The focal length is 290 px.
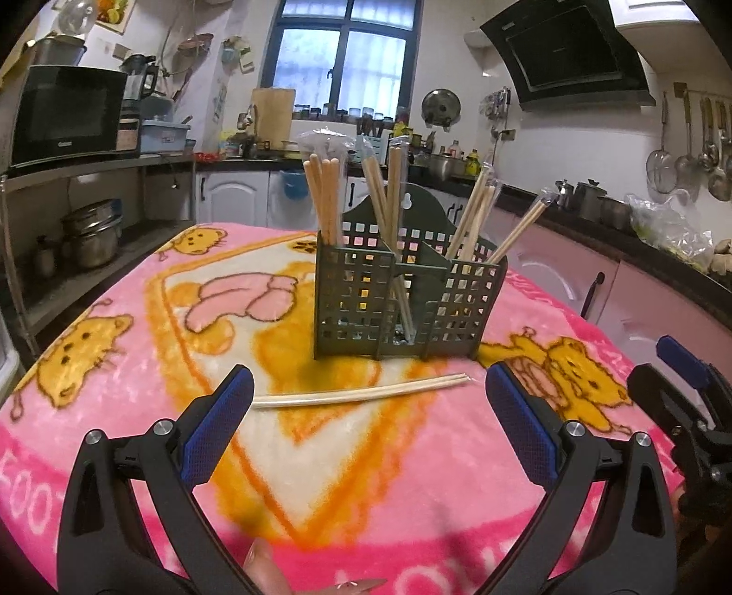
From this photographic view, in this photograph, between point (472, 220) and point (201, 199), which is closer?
point (472, 220)

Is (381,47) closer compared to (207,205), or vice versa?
(207,205)

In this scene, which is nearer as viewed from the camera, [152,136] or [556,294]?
[556,294]

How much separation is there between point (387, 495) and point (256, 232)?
2.074ft

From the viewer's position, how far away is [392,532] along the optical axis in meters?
0.122

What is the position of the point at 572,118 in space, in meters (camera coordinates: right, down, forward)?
(1.022, -0.878, 0.917)

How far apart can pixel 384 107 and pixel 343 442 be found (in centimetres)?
224.8

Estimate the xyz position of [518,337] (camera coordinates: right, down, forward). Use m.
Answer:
(0.205, 0.055, 0.344)

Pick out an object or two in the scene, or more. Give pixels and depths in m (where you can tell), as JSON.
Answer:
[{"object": "dark green perforated utensil holder", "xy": [403, 303], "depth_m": 0.264}, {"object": "pink cartoon blanket", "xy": [134, 367], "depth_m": 0.195}, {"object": "microwave", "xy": [65, 117]}]

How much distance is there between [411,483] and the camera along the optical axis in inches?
6.11

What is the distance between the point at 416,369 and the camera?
0.875ft

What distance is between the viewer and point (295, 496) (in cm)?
13.7

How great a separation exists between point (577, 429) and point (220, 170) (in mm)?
1642

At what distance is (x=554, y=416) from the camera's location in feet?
0.232

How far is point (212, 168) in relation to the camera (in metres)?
1.260

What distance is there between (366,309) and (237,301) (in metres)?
0.186

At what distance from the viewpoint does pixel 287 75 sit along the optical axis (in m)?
1.626

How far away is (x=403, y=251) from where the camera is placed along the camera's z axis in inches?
12.06
